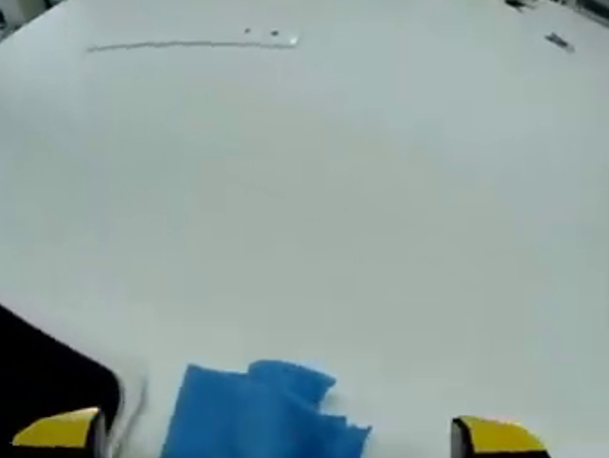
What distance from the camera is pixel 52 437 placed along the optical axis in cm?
7.1

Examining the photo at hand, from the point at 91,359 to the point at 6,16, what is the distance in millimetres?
5310

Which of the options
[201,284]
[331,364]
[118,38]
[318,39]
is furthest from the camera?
[118,38]

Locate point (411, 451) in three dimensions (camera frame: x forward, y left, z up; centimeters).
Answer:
(13.7, -4.9, -9.5)

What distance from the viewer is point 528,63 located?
0.372 metres

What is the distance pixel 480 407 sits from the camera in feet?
0.487

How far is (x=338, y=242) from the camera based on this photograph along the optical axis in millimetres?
207

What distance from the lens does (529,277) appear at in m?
0.191

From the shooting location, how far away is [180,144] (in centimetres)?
26.3

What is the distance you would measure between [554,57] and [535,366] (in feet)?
1.512

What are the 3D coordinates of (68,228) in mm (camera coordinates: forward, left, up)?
(215, 157, 3)

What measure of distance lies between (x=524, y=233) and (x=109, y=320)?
252 millimetres

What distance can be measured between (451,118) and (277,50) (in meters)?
0.191

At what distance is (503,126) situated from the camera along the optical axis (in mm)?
281

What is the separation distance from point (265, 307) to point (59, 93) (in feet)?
1.202

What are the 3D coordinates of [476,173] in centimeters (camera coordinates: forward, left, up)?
(24.3, -12.2, 4.0)

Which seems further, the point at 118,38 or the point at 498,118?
the point at 118,38

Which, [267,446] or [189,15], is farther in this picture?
[189,15]

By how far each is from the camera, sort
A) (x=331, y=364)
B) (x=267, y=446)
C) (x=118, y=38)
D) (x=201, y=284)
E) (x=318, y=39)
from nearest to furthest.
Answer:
(x=267, y=446) < (x=331, y=364) < (x=201, y=284) < (x=318, y=39) < (x=118, y=38)

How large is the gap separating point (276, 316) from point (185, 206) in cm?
9.5

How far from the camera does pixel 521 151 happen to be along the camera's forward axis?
0.855ft

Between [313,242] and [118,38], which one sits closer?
[313,242]

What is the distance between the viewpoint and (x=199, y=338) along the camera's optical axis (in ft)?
0.560
